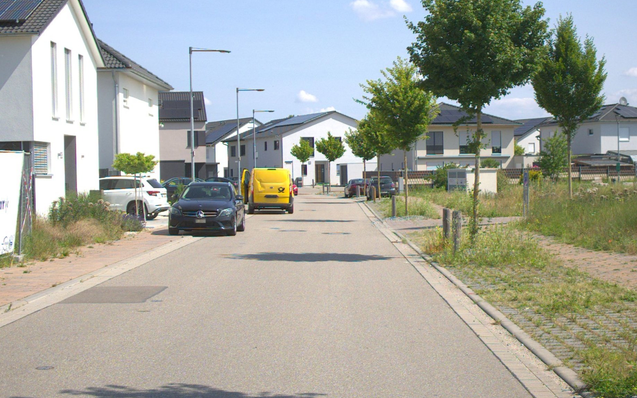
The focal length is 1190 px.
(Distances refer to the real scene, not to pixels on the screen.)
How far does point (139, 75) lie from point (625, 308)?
38.7 metres

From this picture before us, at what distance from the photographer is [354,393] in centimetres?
846

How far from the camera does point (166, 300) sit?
48.8 ft

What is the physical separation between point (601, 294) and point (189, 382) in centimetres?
723

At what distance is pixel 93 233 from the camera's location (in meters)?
27.1

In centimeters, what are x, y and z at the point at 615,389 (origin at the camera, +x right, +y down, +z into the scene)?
(201, 128, 802)

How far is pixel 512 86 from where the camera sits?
21858 millimetres

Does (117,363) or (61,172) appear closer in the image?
(117,363)

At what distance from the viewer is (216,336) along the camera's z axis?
11.5m

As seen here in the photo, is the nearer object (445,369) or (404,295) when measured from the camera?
(445,369)

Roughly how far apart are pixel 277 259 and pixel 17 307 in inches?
355

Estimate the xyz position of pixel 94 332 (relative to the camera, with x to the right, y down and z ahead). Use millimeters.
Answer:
(-2223, 1317, 11810)

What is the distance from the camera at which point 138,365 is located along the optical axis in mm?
9819

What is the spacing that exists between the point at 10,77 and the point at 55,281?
17.2m

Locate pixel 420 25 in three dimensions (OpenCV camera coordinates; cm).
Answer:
(195, -330, 2274)

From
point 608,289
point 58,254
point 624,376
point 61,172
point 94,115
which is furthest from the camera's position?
point 94,115

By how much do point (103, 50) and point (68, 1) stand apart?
5.57 metres

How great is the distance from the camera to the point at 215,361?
391 inches

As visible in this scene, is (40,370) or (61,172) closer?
(40,370)

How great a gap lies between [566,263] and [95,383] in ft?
39.0

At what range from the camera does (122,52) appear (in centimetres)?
4854

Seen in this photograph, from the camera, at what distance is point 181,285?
55.8 ft

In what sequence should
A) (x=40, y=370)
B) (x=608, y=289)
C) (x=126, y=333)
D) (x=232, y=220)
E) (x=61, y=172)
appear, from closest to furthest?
(x=40, y=370)
(x=126, y=333)
(x=608, y=289)
(x=232, y=220)
(x=61, y=172)
